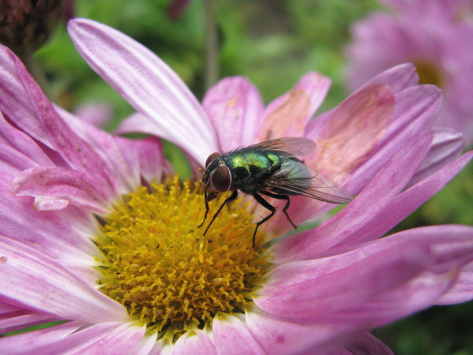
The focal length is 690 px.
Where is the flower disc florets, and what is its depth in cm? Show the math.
Pixel: (179, 256)
Edge pixels: (99, 240), (262, 273)
Span in pixels = sqrt((262 - 99)**2 + (273 - 240)**2) = 166 px
Physical span ~ 1.1 cm
Distance from the camera = focal length * physical span / span in pixels = 690 * 1.1 / 166 = 4.6 cm
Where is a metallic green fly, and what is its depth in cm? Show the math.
Pixel: (268, 177)
Edge pixels: (203, 175), (349, 194)
Span in pixels = sqrt((349 - 203)**2 + (194 - 175)**2) = 147 px
Physical span ~ 1.0 cm
Distance from the camera = focal length * physical span / span in pixels = 690 * 1.0 / 147 = 4.7 cm
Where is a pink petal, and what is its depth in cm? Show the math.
Pixel: (357, 207)
Edge pixels: (276, 263), (431, 139)
Span in pixels = sqrt((431 - 276)**2 + (263 - 139)**2) = 198 px
Physical span ~ 1.2 cm
Distance from the camera = focal length * physical span / span in pixels = 690 * 1.2 / 198 = 4.2 cm
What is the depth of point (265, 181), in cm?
4.9
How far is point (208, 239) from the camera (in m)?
0.05
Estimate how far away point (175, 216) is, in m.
0.05
